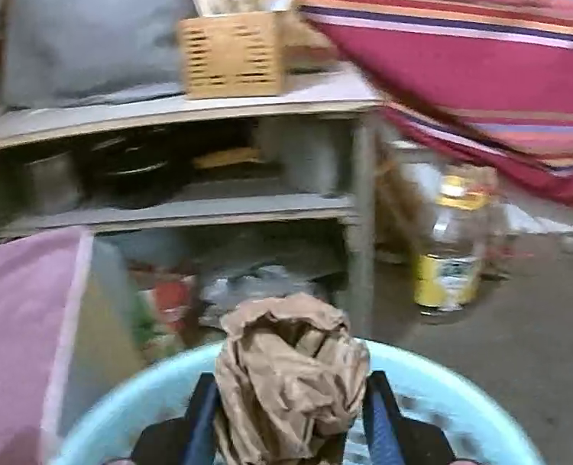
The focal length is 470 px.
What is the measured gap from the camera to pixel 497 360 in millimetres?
918

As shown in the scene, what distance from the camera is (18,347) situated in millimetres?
318

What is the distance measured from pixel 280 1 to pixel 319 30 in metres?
0.287

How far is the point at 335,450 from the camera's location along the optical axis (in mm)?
102

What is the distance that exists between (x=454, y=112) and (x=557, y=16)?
37.0 centimetres

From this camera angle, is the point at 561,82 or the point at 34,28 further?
the point at 561,82

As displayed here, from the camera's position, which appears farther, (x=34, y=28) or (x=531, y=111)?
(x=531, y=111)

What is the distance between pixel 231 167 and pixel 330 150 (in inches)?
8.35

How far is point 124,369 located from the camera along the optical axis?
1.452 ft

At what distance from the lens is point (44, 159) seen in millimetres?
823

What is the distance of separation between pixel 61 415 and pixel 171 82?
2.008 feet

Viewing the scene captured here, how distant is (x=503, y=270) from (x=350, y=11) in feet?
2.596

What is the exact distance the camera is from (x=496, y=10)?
90.5 centimetres

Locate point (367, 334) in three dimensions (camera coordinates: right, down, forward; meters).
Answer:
(0.156, 0.195, 0.878)

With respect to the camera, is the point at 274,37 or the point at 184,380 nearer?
the point at 184,380

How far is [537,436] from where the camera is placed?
73.2cm

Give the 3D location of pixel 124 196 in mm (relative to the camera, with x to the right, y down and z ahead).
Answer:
(-299, -69, 832)

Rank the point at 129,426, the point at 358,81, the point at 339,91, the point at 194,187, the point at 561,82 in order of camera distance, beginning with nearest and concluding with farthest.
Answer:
the point at 129,426
the point at 339,91
the point at 358,81
the point at 194,187
the point at 561,82

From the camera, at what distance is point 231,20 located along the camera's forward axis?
2.126ft

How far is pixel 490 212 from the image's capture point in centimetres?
104.6

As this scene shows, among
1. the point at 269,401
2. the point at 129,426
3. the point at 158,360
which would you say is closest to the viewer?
the point at 269,401

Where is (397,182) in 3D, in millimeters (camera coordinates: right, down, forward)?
(254, -115, 1053)

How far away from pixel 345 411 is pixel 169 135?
82.3 cm
